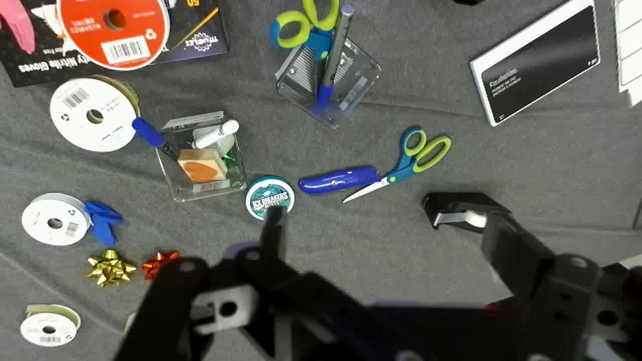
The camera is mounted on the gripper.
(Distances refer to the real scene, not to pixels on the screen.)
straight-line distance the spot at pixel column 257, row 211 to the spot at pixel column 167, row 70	25 cm
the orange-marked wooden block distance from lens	49 cm
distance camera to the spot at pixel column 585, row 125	68 cm
